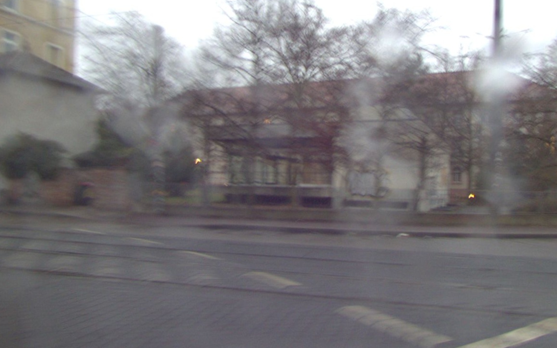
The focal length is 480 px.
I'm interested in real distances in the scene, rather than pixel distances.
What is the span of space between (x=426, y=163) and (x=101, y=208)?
16597 mm

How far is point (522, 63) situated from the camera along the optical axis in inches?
814

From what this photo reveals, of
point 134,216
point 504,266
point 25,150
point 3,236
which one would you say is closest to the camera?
point 504,266

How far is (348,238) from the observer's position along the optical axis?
510 inches

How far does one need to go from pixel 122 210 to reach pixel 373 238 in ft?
38.6

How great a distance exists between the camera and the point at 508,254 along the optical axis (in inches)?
415

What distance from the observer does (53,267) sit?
7947mm

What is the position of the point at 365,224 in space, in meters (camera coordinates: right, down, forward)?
(2.99, 1.68, 16.27)

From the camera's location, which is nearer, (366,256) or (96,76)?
(366,256)

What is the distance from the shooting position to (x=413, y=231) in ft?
50.1

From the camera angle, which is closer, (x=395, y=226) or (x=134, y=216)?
(x=395, y=226)

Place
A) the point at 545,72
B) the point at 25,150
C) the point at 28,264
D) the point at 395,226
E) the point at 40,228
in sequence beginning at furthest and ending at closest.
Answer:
the point at 25,150, the point at 545,72, the point at 395,226, the point at 40,228, the point at 28,264

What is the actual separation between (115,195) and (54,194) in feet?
12.2

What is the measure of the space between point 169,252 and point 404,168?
1950cm

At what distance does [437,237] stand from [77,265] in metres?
10.8

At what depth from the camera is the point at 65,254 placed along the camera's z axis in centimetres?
932

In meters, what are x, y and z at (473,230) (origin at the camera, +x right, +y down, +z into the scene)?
(6.48, 1.80, 15.68)

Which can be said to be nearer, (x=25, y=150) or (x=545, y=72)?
(x=545, y=72)

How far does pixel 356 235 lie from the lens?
15.0 m

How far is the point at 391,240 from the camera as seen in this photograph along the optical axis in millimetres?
12938

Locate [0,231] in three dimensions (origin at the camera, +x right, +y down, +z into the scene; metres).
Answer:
(-7.42, 1.48, 12.84)

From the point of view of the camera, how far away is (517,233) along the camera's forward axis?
15.5 metres

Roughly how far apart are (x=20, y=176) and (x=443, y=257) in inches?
830
